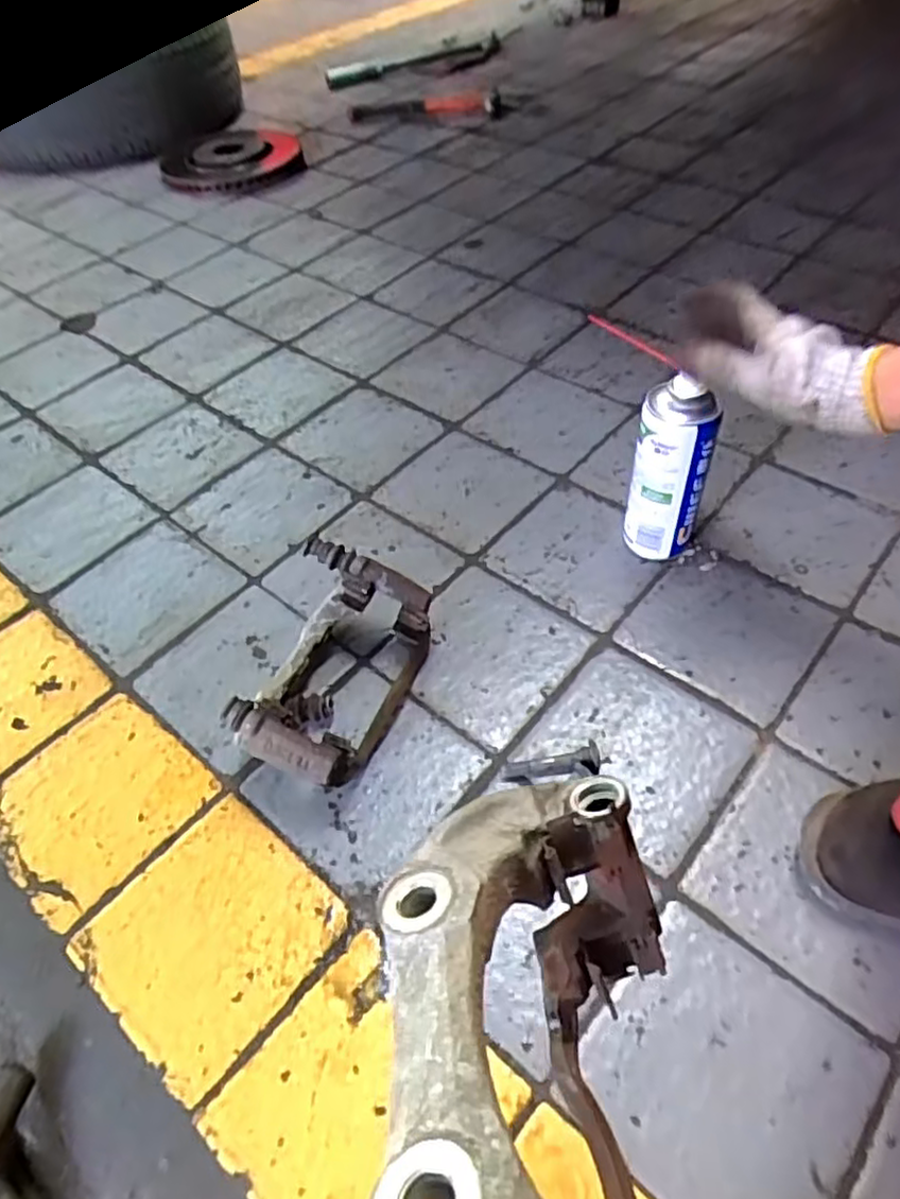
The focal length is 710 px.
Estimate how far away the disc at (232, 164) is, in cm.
136.8
